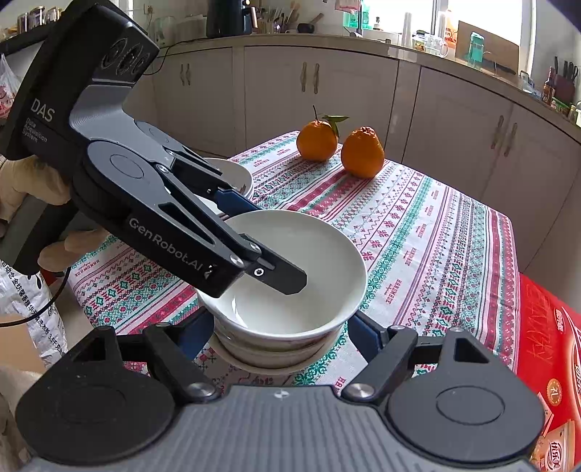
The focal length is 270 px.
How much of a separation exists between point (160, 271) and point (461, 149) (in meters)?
1.08

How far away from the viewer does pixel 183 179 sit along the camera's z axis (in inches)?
6.86

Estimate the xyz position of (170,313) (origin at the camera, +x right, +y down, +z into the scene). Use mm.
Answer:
(-112, 65, 253)

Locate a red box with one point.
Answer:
(548,349)

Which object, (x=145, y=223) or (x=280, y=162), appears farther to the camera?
(x=280, y=162)

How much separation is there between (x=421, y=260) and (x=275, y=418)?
33.1cm

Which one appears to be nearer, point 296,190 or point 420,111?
point 296,190

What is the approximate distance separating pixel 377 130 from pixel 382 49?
0.35 metres

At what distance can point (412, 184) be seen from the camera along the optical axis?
1.554ft

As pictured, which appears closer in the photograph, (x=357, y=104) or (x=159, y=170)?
(x=159, y=170)

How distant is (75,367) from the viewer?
0.05 m

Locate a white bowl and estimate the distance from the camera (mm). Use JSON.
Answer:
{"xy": [326, 260], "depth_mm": 185}

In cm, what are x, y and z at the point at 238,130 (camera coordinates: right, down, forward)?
(-23.8, -66.1, 139.8)

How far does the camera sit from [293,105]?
1130 millimetres

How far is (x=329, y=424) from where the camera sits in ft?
0.15

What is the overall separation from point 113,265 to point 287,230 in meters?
0.24

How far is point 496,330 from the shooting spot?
0.772ft

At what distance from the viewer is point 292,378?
0.693ft

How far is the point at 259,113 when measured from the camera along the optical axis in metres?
1.26
